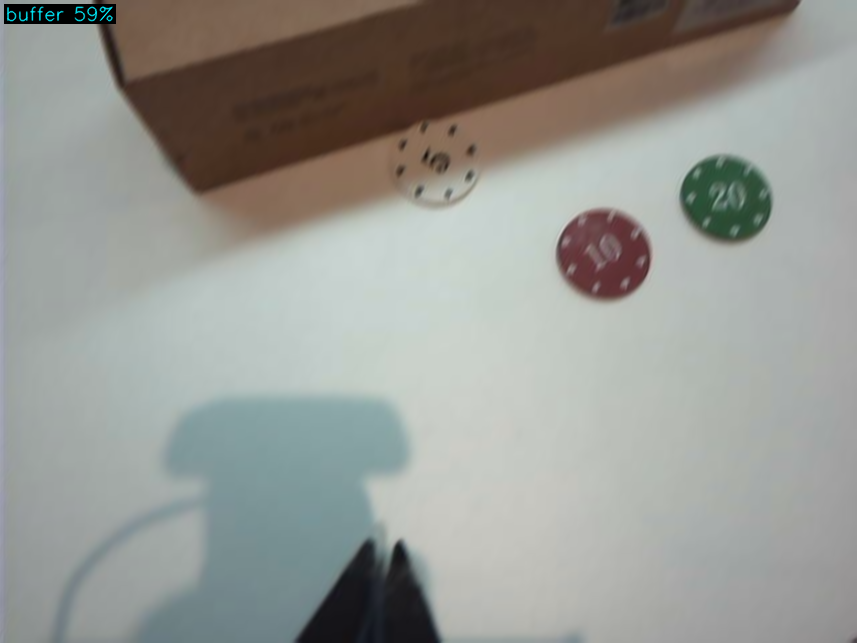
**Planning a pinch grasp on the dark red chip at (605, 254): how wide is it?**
about 3.9 cm

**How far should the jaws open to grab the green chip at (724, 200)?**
about 3.9 cm

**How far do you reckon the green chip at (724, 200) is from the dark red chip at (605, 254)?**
about 5.9 cm

